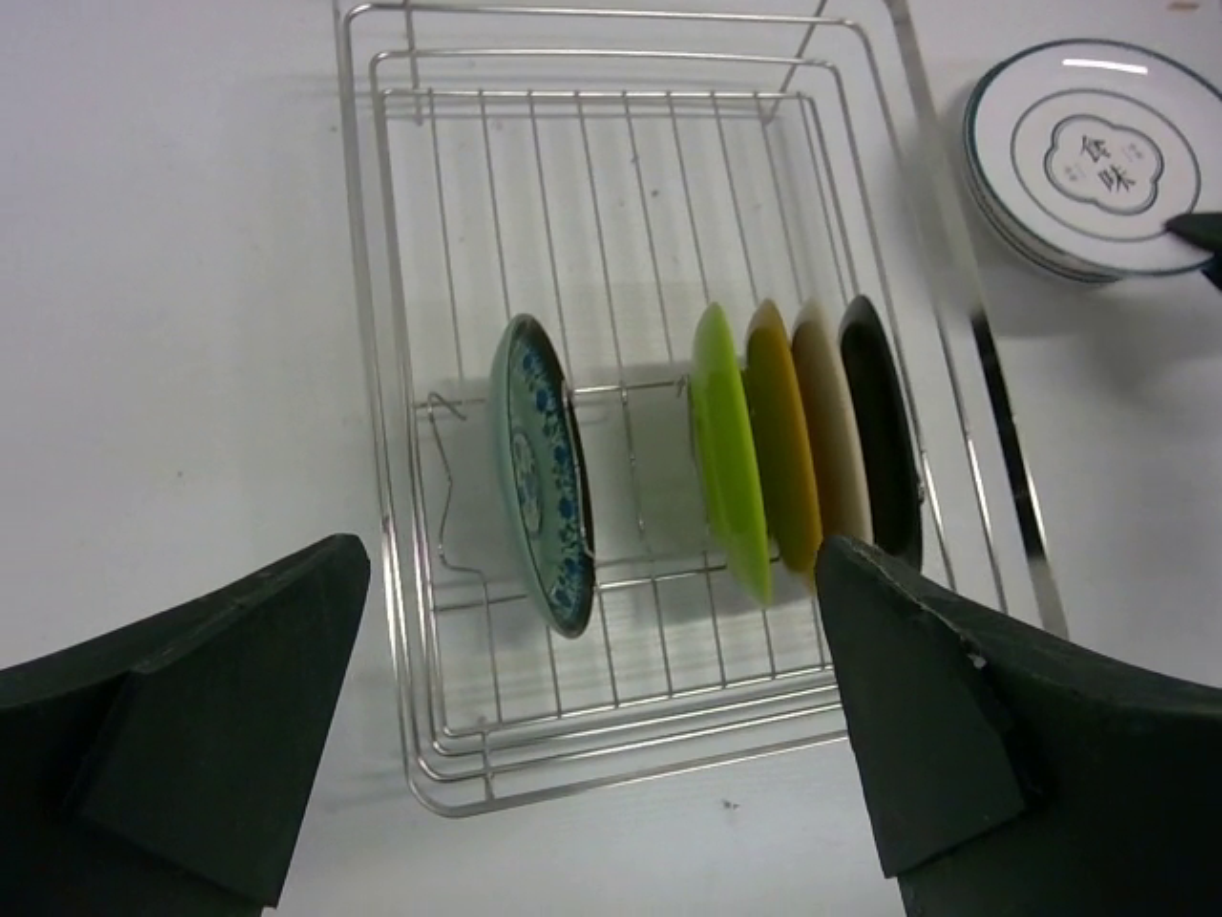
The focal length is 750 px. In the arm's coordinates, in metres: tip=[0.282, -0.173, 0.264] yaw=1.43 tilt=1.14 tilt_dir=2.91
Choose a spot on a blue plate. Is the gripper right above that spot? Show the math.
Blue plate: pixel (537, 440)
Where the gripper would land: (527, 602)
Offset right in the picture ≈ 0.008 m
Offset up in the picture ≈ 0.087 m
Picture right, in the arm's axes = (cos(yaw), sin(yaw)) = (cos(1.43), sin(1.43)) = (0.140, 0.990)
Picture up, in the arm's axes = (-sin(yaw), cos(yaw)) = (-0.990, 0.140)
Move = offset right × picture right + offset up × picture up = 0.008 × (0.140, 0.990) + 0.087 × (-0.990, 0.140) = (-0.085, 0.020) m
Goal = tip + move = (0.282, -0.173) + (-0.085, 0.020) = (0.197, -0.153) m
Length of the move = √((-0.085)² + 0.020²) = 0.087 m
Lined up (within 0.02 m)? 0.087 ≥ 0.02, so no
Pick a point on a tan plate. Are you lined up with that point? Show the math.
Tan plate: pixel (816, 354)
Where the gripper would land: (527, 602)
Offset right in the picture ≈ 0.122 m
Offset up in the picture ≈ 0.108 m
Picture right, in the arm's axes = (cos(yaw), sin(yaw)) = (cos(1.43), sin(1.43)) = (0.140, 0.990)
Picture up, in the arm's axes = (-sin(yaw), cos(yaw)) = (-0.990, 0.140)
Move = offset right × picture right + offset up × picture up = 0.122 × (0.140, 0.990) + 0.108 × (-0.990, 0.140) = (-0.090, 0.136) m
Goal = tip + move = (0.282, -0.173) + (-0.090, 0.136) = (0.192, -0.037) m
Length of the move = √((-0.090)² + 0.136²) = 0.163 m
Lined up (within 0.02 m)? 0.163 ≥ 0.02, so no
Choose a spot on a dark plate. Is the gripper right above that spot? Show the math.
Dark plate: pixel (892, 478)
Where the gripper would land: (527, 602)
Offset right in the picture ≈ 0.159 m
Offset up in the picture ≈ 0.056 m
Picture right, in the arm's axes = (cos(yaw), sin(yaw)) = (cos(1.43), sin(1.43)) = (0.140, 0.990)
Picture up, in the arm's axes = (-sin(yaw), cos(yaw)) = (-0.990, 0.140)
Move = offset right × picture right + offset up × picture up = 0.159 × (0.140, 0.990) + 0.056 × (-0.990, 0.140) = (-0.033, 0.165) m
Goal = tip + move = (0.282, -0.173) + (-0.033, 0.165) = (0.249, -0.008) m
Length of the move = √((-0.033)² + 0.165²) = 0.168 m
Lined up (within 0.02 m)? 0.168 ≥ 0.02, so no
